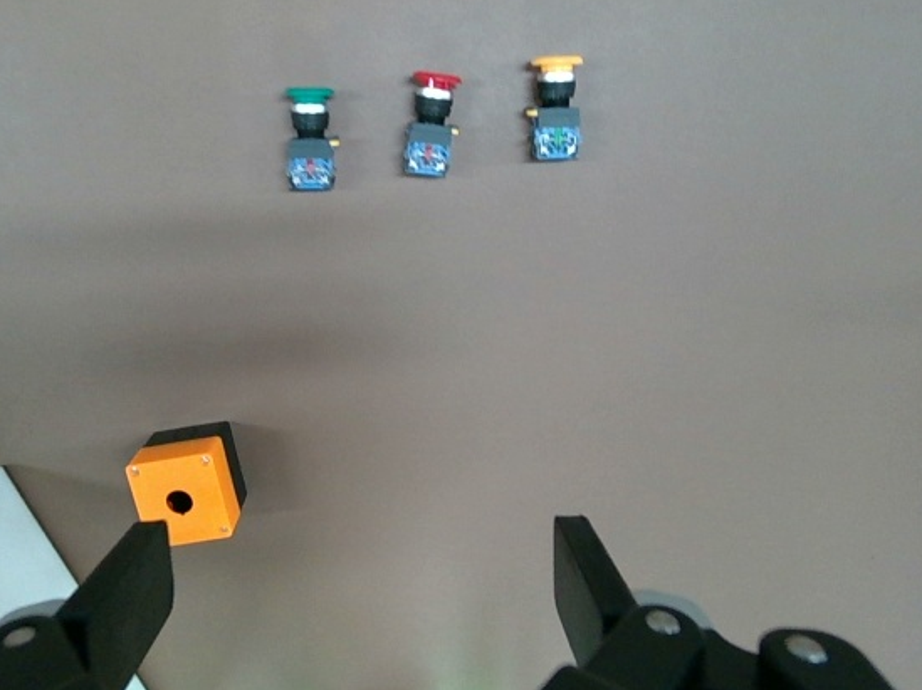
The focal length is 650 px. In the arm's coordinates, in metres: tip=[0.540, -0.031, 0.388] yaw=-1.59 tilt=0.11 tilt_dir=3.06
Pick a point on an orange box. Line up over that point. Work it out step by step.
Orange box: at (188, 480)
Going straight down, the gripper lands at: (390, 260)
Offset right in the picture ≈ -0.166 m
Offset up in the picture ≈ -0.168 m
Picture right, in the arm's axes = (cos(yaw), sin(yaw)) = (cos(-1.59), sin(-1.59)) = (-0.019, -1.000)
Picture up, in the arm's axes = (-sin(yaw), cos(yaw)) = (1.000, -0.019)
Move = offset right × picture right + offset up × picture up = -0.166 × (-0.019, -1.000) + (-0.168) × (1.000, -0.019) = (-0.165, 0.169) m
New position = tip + move = (0.540, -0.031) + (-0.165, 0.169) = (0.375, 0.138) m
Distance to move = √((-0.165)² + 0.169²) = 0.236 m
Already lined up (within 0.02 m)? 0.236 ≥ 0.02, so no
